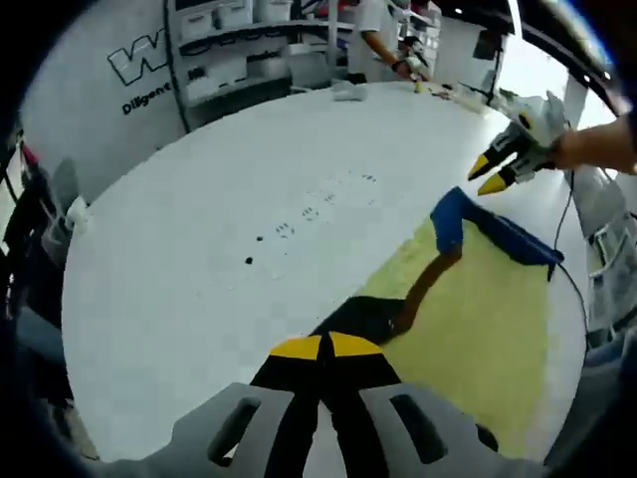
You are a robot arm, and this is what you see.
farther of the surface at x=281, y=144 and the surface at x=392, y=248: The surface at x=281, y=144
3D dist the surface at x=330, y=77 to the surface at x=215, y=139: 1.90 meters
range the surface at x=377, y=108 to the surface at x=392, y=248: 0.60 meters
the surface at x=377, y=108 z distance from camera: 0.61 meters
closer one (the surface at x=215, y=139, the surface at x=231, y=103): The surface at x=215, y=139
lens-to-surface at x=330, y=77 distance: 1.71 meters
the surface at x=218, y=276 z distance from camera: 0.23 meters
